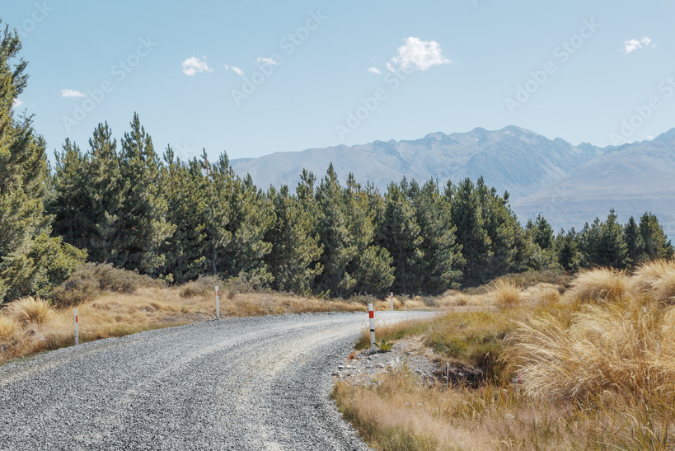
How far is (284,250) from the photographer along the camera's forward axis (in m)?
31.6

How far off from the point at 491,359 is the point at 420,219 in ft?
114

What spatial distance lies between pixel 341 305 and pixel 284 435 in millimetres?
19622

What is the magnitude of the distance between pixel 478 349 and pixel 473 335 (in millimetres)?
615

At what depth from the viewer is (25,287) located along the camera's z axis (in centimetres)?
1384

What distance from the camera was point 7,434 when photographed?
17.3 ft

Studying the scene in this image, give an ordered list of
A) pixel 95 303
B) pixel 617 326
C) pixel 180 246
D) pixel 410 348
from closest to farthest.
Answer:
pixel 617 326
pixel 410 348
pixel 95 303
pixel 180 246

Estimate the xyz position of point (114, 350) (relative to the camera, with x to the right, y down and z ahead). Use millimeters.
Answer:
(-5074, 2856, 10063)

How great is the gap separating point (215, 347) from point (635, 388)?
841 centimetres

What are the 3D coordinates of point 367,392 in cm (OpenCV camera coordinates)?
(46, 251, 673)

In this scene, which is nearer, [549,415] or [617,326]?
[549,415]

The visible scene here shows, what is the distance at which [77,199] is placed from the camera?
21830mm

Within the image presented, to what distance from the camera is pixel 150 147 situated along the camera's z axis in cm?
2399

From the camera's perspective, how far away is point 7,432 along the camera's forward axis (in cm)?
533

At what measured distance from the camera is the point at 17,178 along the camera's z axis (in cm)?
1370

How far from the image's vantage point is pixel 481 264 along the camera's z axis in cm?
4805

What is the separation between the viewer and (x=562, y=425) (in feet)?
16.8

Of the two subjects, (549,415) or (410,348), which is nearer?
(549,415)

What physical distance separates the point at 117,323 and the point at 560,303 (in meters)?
12.3

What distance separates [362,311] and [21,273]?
16.2 m

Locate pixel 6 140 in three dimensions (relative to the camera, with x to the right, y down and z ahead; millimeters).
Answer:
(-10000, -2561, 13206)

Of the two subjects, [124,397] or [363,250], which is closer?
[124,397]

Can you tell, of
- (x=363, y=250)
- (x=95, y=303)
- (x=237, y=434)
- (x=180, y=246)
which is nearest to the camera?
(x=237, y=434)
